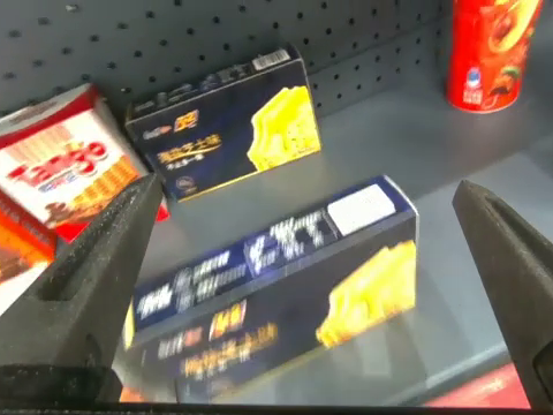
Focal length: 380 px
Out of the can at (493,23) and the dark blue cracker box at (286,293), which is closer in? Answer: The dark blue cracker box
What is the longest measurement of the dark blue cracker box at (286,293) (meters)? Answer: Approximately 0.170 m
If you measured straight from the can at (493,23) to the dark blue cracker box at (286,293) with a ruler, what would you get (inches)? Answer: Approximately 11.1 in
